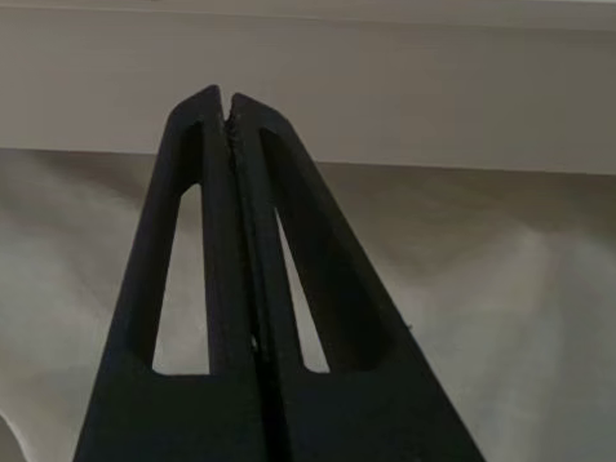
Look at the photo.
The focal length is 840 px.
Verify: the spot at (1,258) has smaller depth from the camera than the spot at (583,52). (Y/N)
=> N.
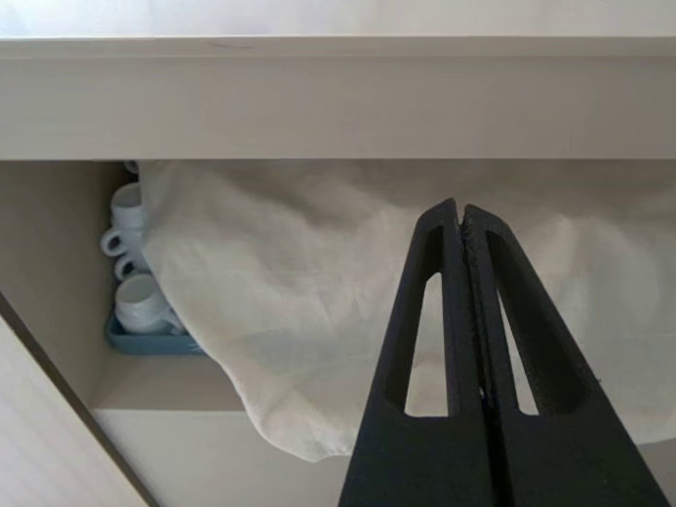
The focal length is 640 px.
Verify: the spot at (195,358) has smaller depth from the camera than the spot at (202,105). (Y/N)
=> N.
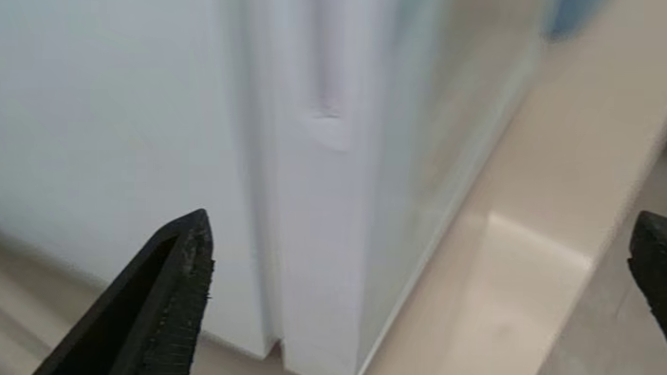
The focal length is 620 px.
Verify: the spot at (395,98) has smaller depth from the camera than the spot at (238,251). (Y/N)
=> Y.
